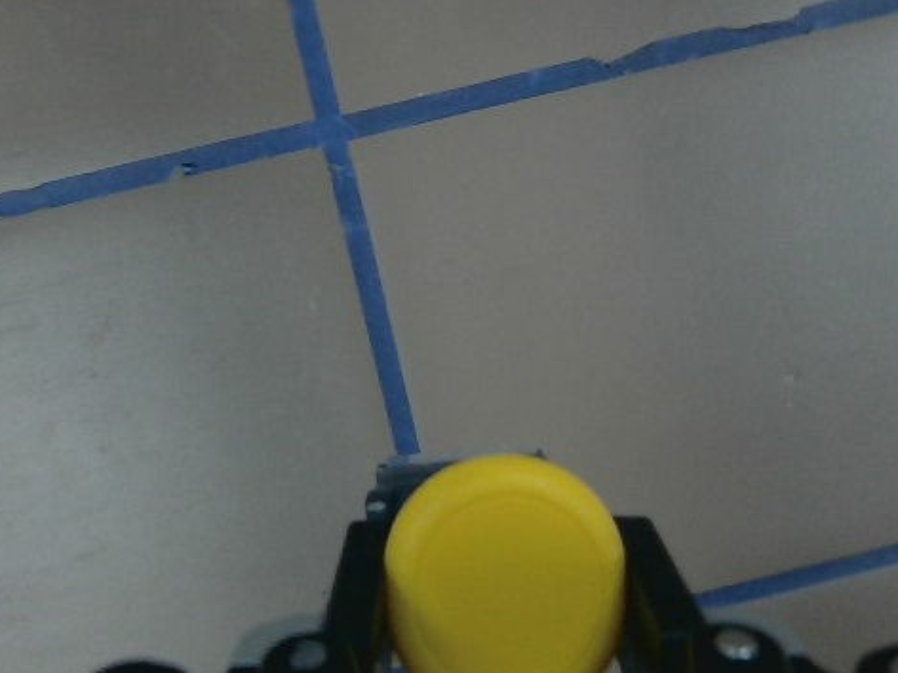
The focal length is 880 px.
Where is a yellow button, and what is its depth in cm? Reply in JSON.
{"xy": [507, 559], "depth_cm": 14.0}
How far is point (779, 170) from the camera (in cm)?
35.2
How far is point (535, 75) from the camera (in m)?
0.339
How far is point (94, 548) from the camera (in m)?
0.369
